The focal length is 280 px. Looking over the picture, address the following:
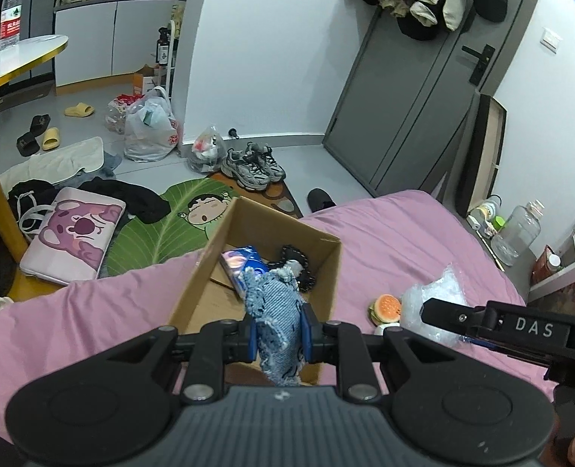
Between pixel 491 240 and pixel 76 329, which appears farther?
pixel 491 240

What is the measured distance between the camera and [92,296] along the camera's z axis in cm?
27.0

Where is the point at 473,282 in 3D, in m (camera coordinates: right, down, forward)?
(0.389, 0.099, 0.486)

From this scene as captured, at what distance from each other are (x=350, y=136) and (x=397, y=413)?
1542 millimetres

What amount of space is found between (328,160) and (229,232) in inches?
49.40

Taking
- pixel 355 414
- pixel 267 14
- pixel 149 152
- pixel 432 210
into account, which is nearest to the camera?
pixel 355 414

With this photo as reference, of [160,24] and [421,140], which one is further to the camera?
[160,24]

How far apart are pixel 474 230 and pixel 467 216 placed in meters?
0.054

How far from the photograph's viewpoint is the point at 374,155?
4.439 ft

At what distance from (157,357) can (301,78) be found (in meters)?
1.374

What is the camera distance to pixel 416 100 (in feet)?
3.499

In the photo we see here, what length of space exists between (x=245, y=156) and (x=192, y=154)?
229 millimetres

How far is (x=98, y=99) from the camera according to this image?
1.353 m

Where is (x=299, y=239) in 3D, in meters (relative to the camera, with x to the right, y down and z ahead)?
(0.015, 0.008, 0.353)

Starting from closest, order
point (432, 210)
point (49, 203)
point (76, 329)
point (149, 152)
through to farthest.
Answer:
point (76, 329), point (432, 210), point (49, 203), point (149, 152)

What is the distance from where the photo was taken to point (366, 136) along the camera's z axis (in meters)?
1.362

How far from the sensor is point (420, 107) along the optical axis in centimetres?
106.4

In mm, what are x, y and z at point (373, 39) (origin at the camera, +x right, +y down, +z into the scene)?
(437, -977, 1121)

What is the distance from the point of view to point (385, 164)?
1.309 meters

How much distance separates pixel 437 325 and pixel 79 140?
155.3 cm

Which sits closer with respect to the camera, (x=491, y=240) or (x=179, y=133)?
(x=491, y=240)

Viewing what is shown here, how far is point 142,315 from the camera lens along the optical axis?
283mm

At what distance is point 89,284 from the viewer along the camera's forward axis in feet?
0.922
